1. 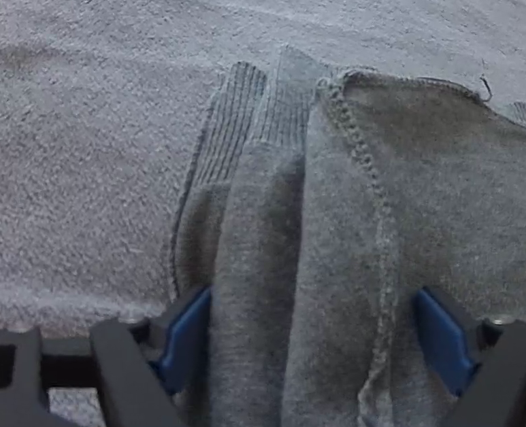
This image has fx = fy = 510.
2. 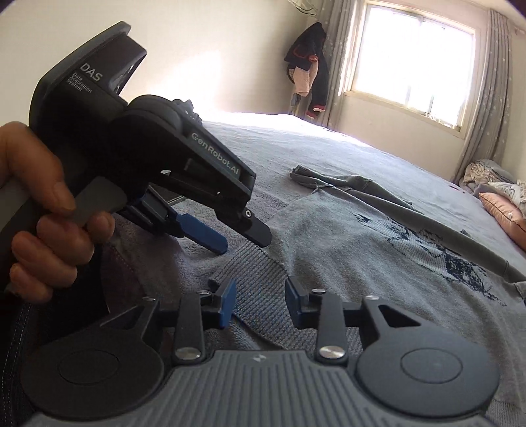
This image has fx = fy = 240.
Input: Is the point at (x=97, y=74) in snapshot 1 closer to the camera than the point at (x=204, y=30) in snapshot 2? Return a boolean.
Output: true
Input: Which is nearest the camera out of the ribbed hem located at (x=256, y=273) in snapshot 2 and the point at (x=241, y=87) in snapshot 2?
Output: the ribbed hem located at (x=256, y=273) in snapshot 2
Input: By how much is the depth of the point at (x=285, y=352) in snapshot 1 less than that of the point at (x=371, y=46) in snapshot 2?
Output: 2027 millimeters
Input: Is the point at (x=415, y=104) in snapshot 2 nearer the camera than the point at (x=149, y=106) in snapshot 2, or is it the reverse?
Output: the point at (x=149, y=106) in snapshot 2
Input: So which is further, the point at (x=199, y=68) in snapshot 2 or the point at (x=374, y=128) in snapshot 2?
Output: the point at (x=374, y=128) in snapshot 2
